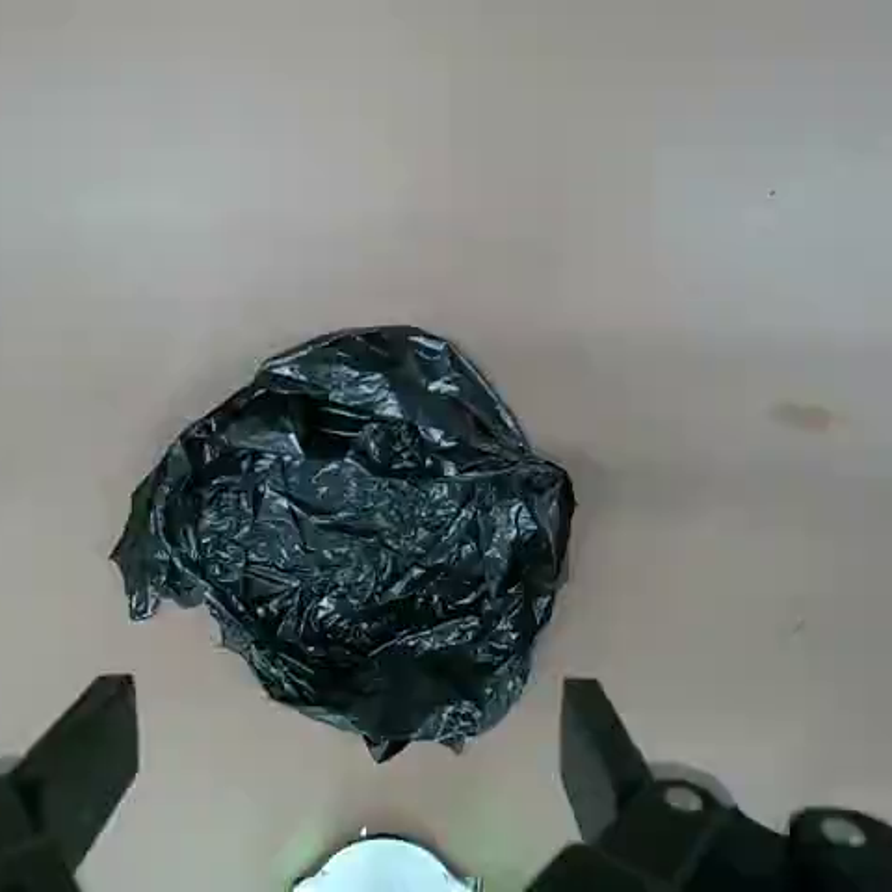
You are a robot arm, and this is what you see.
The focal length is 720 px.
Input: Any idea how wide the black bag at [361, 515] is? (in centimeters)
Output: around 34.0 centimeters
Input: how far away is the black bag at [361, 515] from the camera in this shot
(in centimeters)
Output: around 63.5 centimeters
